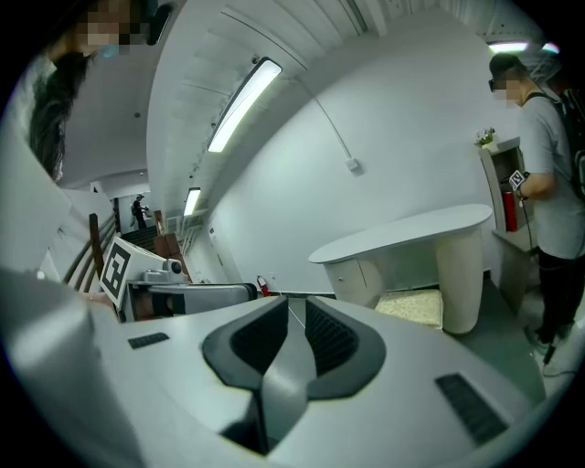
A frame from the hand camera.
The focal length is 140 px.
In camera coordinates, point (212, 245) has a depth of 3.55 metres.
In camera coordinates, the table located at (411, 233) has a depth of 0.58 metres.
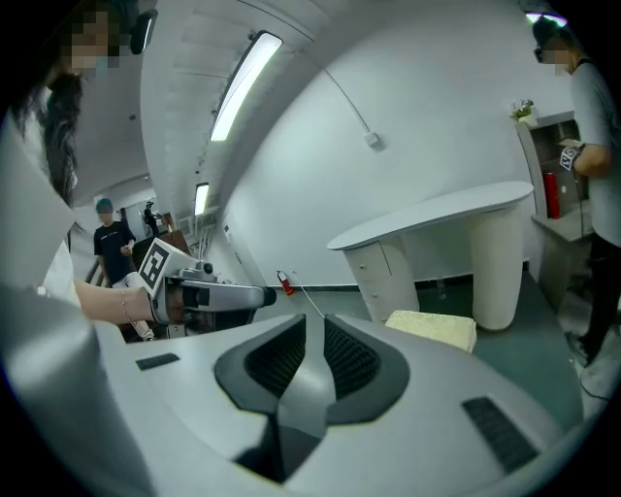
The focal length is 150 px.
In camera coordinates, point (182, 204) has a depth of 2.44 metres.
In camera coordinates, the stool located at (431, 328) has a depth of 0.39 metres.
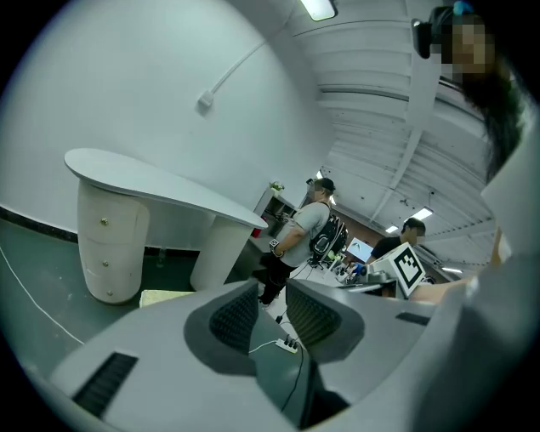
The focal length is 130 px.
In camera coordinates, point (260, 177) has a depth of 1.26 metres.
In camera coordinates, point (248, 142) has a depth of 1.01 metres.
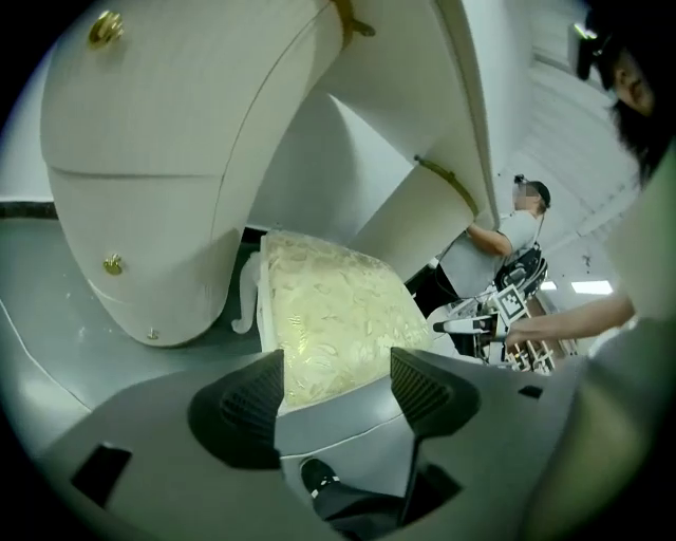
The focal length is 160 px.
In camera coordinates, the stool located at (327, 316) has a depth of 0.18 metres.
In camera coordinates, point (303, 287) has a depth of 0.19 metres.
